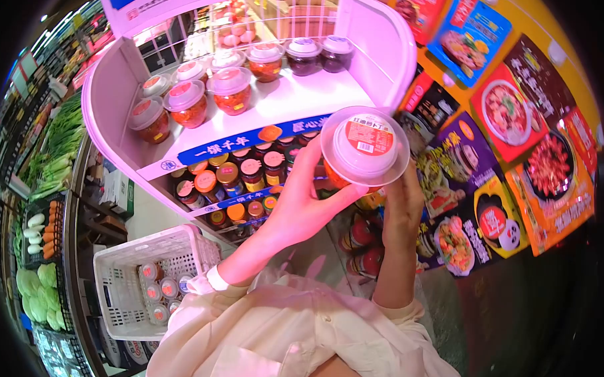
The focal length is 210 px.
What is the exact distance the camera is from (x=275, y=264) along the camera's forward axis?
1.256 m

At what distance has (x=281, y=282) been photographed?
1.381 feet

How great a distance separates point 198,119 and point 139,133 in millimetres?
148

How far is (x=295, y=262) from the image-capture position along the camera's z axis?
1.286m

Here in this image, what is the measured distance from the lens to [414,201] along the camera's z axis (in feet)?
0.697

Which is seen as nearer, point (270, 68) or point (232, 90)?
point (232, 90)

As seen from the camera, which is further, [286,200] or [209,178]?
[209,178]

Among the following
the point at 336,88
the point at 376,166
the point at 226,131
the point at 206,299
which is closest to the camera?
the point at 376,166

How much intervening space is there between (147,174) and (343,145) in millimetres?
391

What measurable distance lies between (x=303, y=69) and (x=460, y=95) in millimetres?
425

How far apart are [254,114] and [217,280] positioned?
0.361m

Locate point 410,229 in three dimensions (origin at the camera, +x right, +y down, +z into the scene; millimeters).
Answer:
(127, 47, 211)

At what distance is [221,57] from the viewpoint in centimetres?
58.2

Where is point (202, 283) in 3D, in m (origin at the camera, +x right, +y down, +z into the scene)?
(-0.147, 0.140, 0.252)

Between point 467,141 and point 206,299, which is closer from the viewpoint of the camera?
point 206,299

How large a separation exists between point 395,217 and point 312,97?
1.265 ft

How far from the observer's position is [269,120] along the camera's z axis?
44.3 centimetres

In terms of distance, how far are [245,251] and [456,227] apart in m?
0.514

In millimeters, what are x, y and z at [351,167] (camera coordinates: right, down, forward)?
(52, -22, 212)

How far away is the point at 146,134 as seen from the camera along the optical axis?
1.142 ft

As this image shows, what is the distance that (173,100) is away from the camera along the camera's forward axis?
346mm

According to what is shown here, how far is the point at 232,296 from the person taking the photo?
26.3 centimetres

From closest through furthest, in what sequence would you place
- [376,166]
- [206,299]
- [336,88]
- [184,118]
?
1. [376,166]
2. [206,299]
3. [184,118]
4. [336,88]
